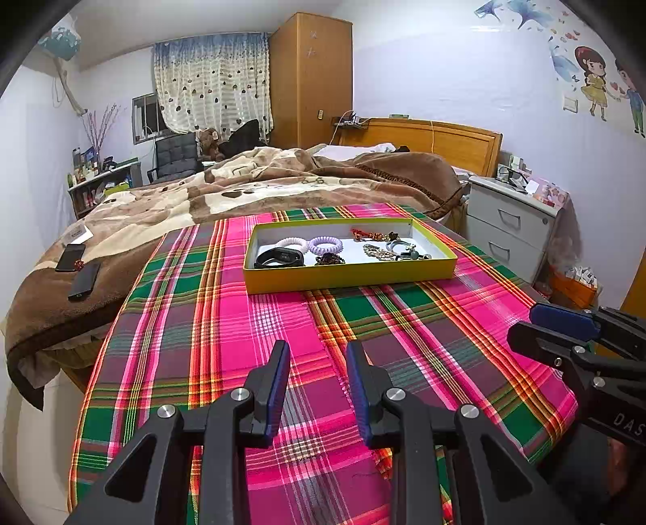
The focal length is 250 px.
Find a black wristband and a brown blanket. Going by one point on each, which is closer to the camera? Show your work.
Black wristband: pixel (290, 257), depth ≈ 33.9 cm
Brown blanket: pixel (263, 179), depth ≈ 112.6 cm
Depths: 33.9 < 112.6
Closer to the camera: black wristband
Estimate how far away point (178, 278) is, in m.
0.314
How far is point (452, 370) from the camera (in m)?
0.193
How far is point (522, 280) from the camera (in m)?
0.318
